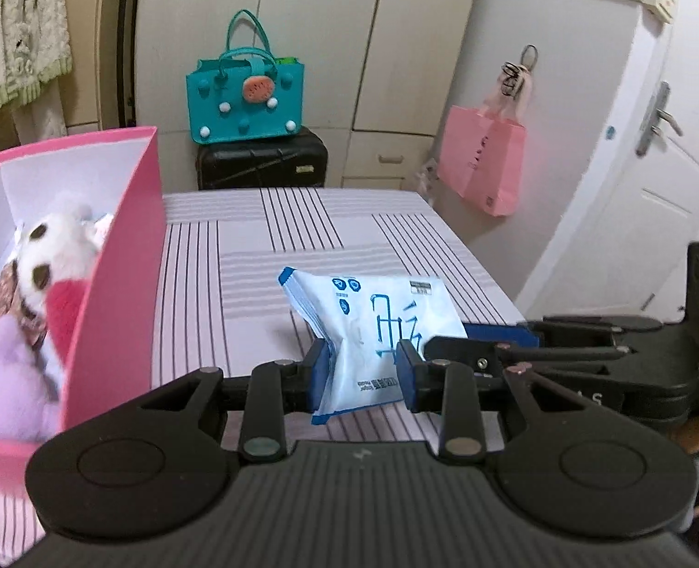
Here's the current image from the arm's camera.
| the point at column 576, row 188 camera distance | 66.2 cm |
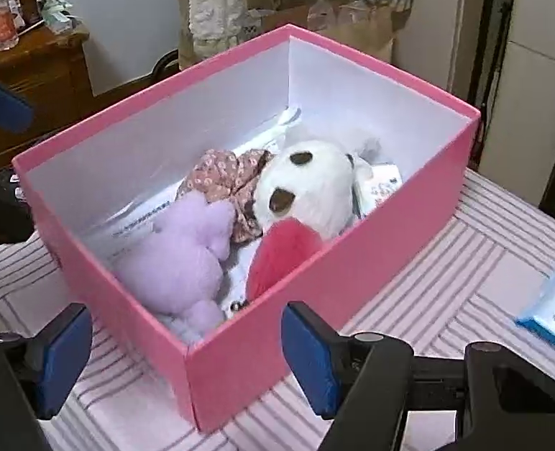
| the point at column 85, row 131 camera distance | 37.3 cm |
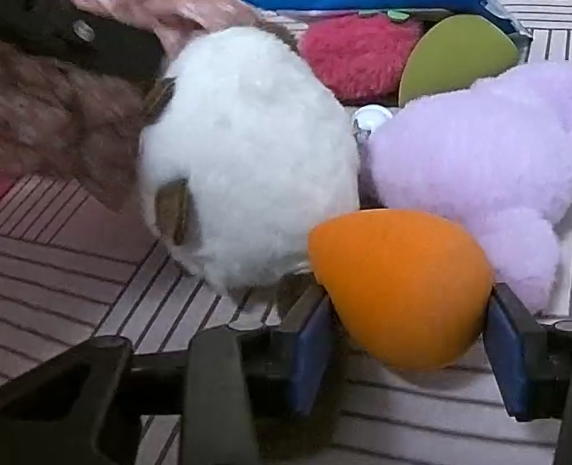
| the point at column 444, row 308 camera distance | 12.9 cm |
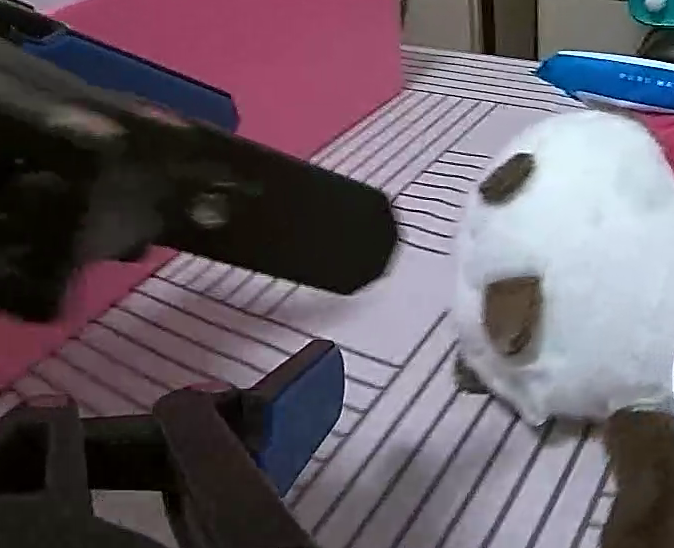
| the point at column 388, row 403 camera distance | 21.9 cm |
